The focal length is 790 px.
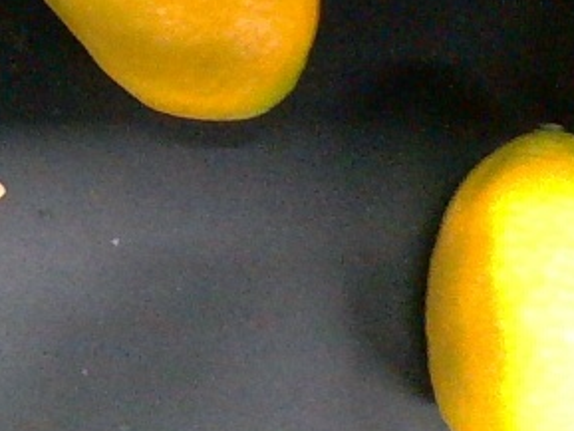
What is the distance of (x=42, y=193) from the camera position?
18.8cm

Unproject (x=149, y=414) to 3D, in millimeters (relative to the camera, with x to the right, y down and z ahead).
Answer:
(-34, 48, 194)

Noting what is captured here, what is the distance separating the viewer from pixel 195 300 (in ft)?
0.644

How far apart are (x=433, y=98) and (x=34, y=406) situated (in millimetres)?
126

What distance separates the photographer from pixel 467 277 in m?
0.178

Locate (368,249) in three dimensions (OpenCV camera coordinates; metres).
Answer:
(0.020, 0.008, 0.206)

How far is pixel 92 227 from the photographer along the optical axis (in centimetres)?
19.0

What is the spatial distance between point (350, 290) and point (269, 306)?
0.070ft

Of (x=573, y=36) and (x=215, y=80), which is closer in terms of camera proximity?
(x=215, y=80)

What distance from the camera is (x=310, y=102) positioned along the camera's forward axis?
20.2 centimetres

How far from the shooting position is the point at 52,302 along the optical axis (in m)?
0.188

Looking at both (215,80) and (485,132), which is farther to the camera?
(485,132)

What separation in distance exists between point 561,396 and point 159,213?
9.8 centimetres

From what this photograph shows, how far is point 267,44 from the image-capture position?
155 mm

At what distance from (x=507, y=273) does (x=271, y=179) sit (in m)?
0.062

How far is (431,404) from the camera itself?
8.27 inches

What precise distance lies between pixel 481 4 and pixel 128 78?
4.00 inches

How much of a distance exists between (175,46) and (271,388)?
0.092 meters

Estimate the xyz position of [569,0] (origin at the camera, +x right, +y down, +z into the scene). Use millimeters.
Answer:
(76, -58, 218)

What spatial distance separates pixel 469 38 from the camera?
21.1 centimetres
